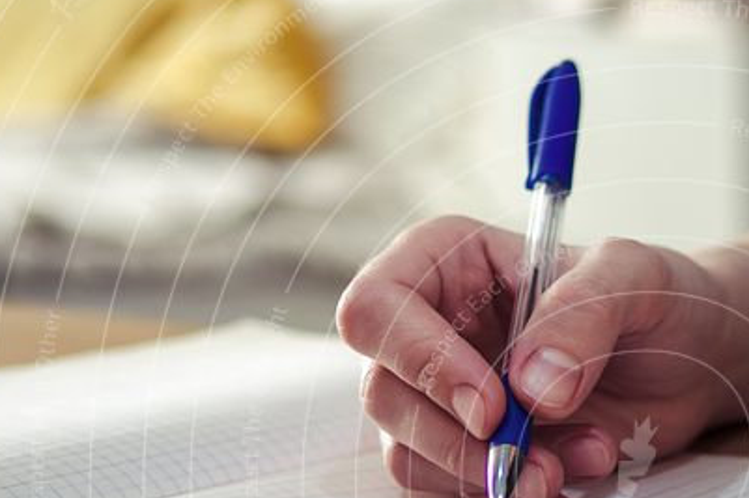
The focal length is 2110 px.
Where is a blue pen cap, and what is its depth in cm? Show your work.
Location: (553, 125)
Edge pixels: (548, 181), (561, 62)
Size in pixels = sqrt((561 - 548)**2 + (181 - 62)**2) = 120 px
Physical size ~ 2.8 cm
Distance = focal length * physical size / size in pixels = 2110 * 2.8 / 120 = 49.2 cm
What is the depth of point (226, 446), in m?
0.517
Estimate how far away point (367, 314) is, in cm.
47.8
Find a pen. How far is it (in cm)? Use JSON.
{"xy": [537, 254], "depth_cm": 49.1}
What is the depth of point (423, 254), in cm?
49.5
